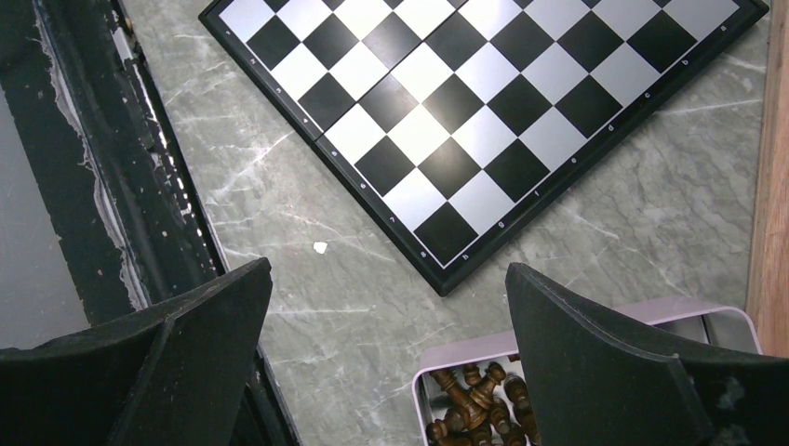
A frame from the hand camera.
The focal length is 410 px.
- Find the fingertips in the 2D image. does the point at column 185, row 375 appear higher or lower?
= lower
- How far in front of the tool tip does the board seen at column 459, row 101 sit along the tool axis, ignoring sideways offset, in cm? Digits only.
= 15.9
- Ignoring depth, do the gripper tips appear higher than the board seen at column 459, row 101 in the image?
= no
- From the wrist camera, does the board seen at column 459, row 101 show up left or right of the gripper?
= right
